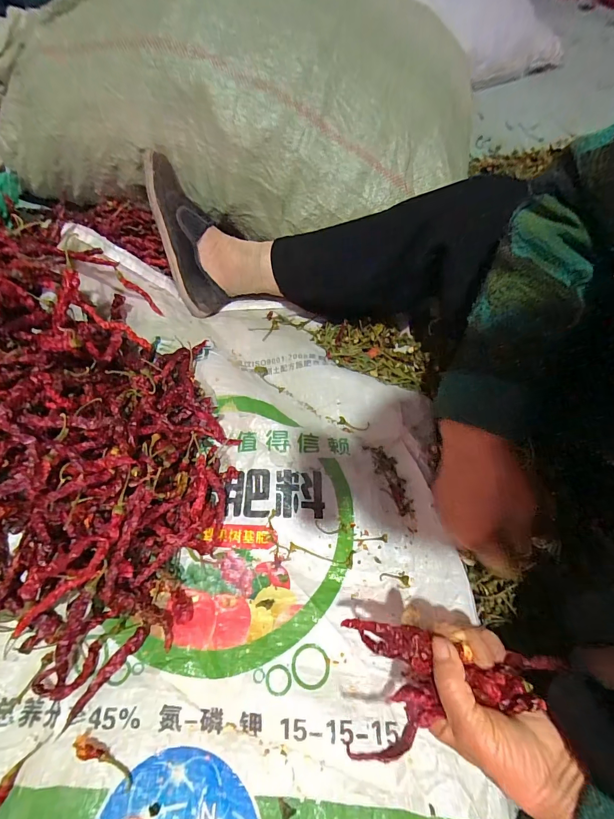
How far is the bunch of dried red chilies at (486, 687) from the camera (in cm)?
26.7
